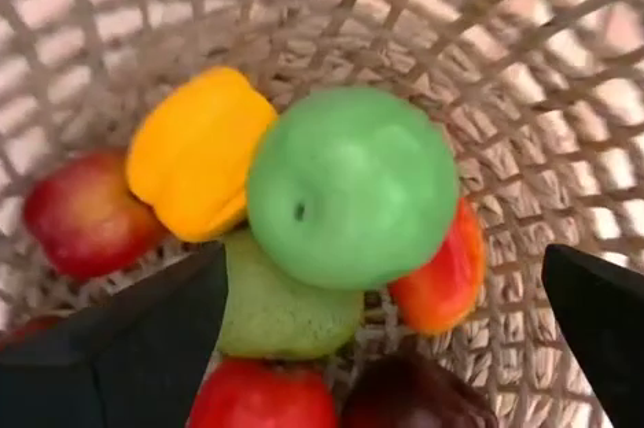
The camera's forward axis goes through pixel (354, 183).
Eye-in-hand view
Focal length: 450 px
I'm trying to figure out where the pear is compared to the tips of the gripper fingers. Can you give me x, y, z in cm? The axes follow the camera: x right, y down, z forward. [-4.4, 4.2, 9.2]
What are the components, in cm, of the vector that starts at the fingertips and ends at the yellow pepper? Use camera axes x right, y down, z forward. [-7.7, -2.5, 8.5]
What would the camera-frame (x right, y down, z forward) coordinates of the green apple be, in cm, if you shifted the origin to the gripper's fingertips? [-1.0, -1.7, 4.9]
